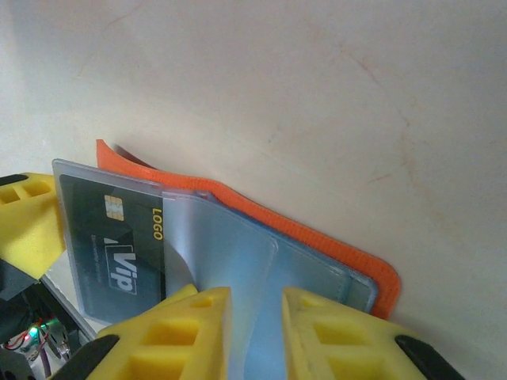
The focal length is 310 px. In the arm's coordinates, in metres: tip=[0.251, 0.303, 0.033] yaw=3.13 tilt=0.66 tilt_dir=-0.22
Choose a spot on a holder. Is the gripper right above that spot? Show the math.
Holder: at (301, 265)
Where the gripper would land: (283, 277)
Error right in the image ≈ 0.006 m
Error up in the image ≈ 0.006 m
Image right, in the arm's axes = (cos(yaw), sin(yaw)) = (cos(3.13), sin(3.13)) = (-1.000, 0.012)
Image up, in the arm's axes = (-sin(yaw), cos(yaw)) = (-0.012, -1.000)
Move = error right * image right + error up * image up = 0.006 * (-1.000, 0.012) + 0.006 * (-0.012, -1.000) = (-0.006, -0.006) m
New position = tip + move = (0.251, 0.303) + (-0.006, -0.006) = (0.245, 0.297) m
Distance to move = sqrt((-0.006)^2 + (-0.006)^2) = 0.008 m
Lined up (within 0.02 m)? 0.008 < 0.02, so yes
